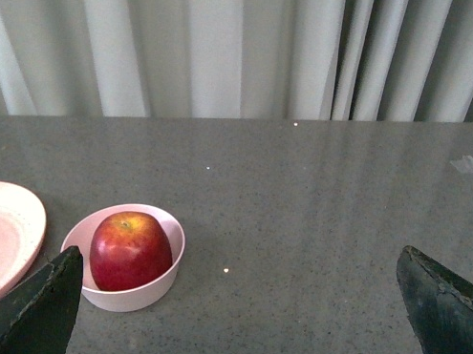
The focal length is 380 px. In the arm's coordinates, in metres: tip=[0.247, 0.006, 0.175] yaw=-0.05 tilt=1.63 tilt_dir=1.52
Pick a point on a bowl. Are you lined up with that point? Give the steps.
Bowl: pixel (139, 298)
Going straight down, the gripper lands: below the picture
Gap right in the picture ~ -0.079 m
Gap up in the picture ~ 0.182 m
Picture right, in the arm's axes = (cos(yaw), sin(yaw)) = (cos(-0.05), sin(-0.05)) = (0.999, -0.050)
Picture up, in the arm's axes = (-sin(yaw), cos(yaw)) = (0.050, 0.999)
Move = gap right * picture right + gap up * picture up = -0.079 * (0.999, -0.050) + 0.182 * (0.050, 0.999) = (-0.070, 0.186) m
New position = tip + move = (0.247, 0.006) + (-0.070, 0.186) = (0.177, 0.192) m
Length of the move = sqrt((-0.070)**2 + 0.186**2) = 0.199 m
Lined up (within 0.02 m)? 0.199 >= 0.02, so no
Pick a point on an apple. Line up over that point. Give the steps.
Apple: pixel (130, 253)
Going straight down, the gripper lands: below the picture
Gap right in the picture ~ -0.084 m
Gap up in the picture ~ 0.190 m
Picture right, in the arm's axes = (cos(yaw), sin(yaw)) = (cos(-0.05), sin(-0.05)) = (0.999, -0.050)
Picture up, in the arm's axes = (-sin(yaw), cos(yaw)) = (0.050, 0.999)
Move = gap right * picture right + gap up * picture up = -0.084 * (0.999, -0.050) + 0.190 * (0.050, 0.999) = (-0.074, 0.194) m
New position = tip + move = (0.247, 0.006) + (-0.074, 0.194) = (0.173, 0.200) m
Length of the move = sqrt((-0.074)**2 + 0.194**2) = 0.208 m
Lined up already (within 0.02 m)? 0.208 >= 0.02, so no
